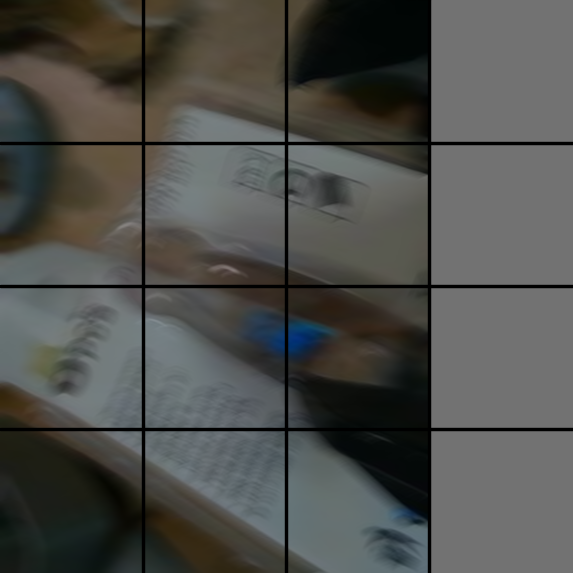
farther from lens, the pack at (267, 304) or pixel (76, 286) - Pixel (76, 286).
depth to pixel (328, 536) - 123 millimetres.
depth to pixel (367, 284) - 121 millimetres.
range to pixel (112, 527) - 166 millimetres.
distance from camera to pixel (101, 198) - 174 millimetres.
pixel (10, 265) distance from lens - 167 millimetres.
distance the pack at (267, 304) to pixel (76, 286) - 66 millimetres.
